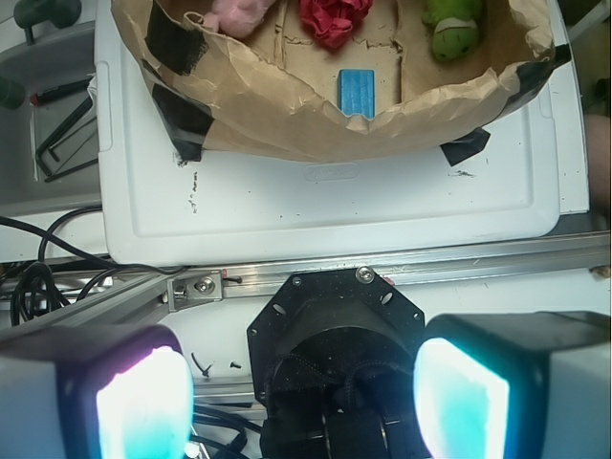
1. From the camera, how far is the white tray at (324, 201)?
285 mm
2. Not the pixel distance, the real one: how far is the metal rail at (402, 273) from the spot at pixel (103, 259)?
292 mm
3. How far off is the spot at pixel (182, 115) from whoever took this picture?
222 mm
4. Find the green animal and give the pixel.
(451, 29)
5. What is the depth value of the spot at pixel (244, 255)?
288 mm
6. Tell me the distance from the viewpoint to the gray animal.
This photo doesn't show any gray animal.
